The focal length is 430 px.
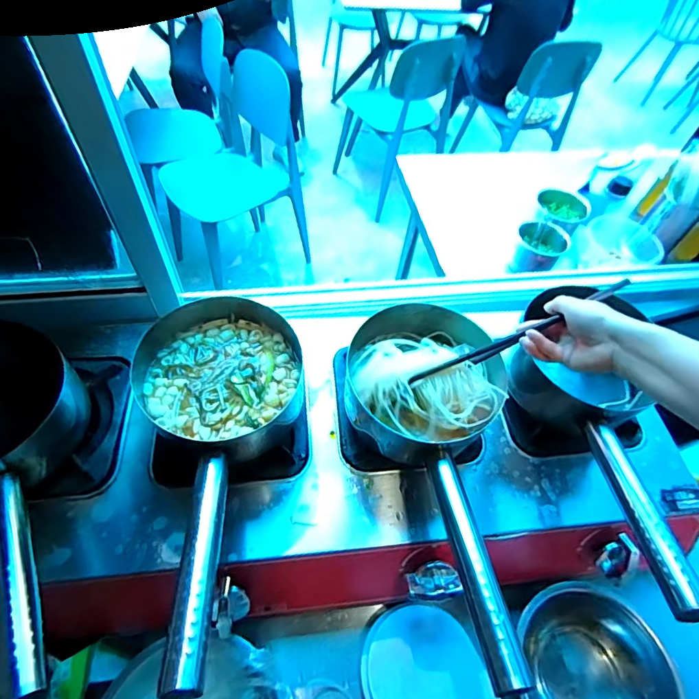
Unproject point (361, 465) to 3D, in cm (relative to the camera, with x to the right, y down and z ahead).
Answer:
(1.5, 14.4, 52.9)

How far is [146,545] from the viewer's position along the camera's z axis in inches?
17.97

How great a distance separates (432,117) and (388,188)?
0.37 m

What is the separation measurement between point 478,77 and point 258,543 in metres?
2.34

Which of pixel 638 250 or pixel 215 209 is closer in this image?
pixel 638 250

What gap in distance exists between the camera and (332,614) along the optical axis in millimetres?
531

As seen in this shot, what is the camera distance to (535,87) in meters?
1.87

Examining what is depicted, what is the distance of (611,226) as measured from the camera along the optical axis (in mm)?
1085

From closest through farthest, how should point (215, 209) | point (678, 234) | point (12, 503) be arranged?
point (12, 503) → point (678, 234) → point (215, 209)

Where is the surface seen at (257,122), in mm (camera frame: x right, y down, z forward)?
(-347, -853, 1603)

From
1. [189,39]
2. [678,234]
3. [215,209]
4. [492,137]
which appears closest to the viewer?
[678,234]

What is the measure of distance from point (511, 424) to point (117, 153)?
0.58m

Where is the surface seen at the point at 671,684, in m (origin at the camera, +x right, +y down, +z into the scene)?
(0.366, 0.381, 0.484)

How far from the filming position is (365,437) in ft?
1.71

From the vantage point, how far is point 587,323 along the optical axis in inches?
16.00

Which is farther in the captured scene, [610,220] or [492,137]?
[492,137]

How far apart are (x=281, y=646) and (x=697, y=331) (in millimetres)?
955

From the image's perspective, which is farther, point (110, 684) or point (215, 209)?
point (215, 209)

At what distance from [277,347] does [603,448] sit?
1.277 feet

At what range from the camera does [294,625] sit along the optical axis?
511 millimetres

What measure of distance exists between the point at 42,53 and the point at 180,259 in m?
1.43

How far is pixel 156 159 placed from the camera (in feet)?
5.78

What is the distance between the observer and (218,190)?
1.79 meters
